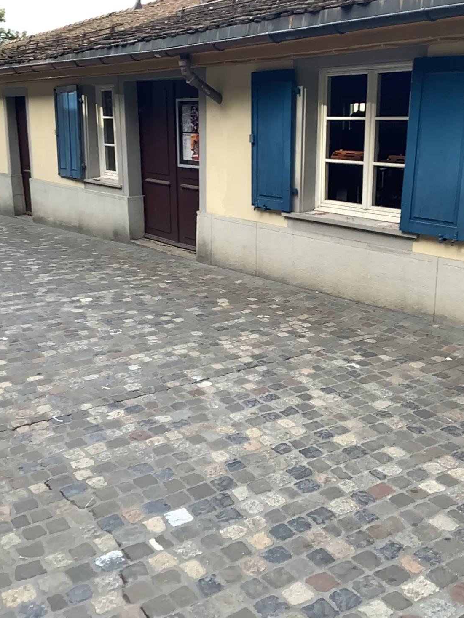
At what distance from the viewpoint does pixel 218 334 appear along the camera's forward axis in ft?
16.4

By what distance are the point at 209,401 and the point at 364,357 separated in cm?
120

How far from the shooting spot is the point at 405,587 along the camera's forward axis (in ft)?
7.63

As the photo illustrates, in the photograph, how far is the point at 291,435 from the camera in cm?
337

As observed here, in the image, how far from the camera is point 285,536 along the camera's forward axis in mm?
2600

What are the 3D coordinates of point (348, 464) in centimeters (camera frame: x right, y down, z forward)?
(53, 71, 311)

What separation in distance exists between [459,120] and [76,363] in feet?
9.93

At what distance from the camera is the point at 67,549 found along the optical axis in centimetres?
253

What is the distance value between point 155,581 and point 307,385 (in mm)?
1832

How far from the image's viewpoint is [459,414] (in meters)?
3.59

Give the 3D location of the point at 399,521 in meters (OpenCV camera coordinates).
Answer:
(0.66, 0.83, 2.69)

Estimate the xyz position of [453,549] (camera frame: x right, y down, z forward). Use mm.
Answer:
(814, 885, 2516)

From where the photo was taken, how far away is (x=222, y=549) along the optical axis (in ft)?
8.31

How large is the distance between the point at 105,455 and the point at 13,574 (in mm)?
847

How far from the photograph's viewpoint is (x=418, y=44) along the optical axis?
4.66m

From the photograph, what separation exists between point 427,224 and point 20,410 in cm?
302

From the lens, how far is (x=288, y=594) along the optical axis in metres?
2.30
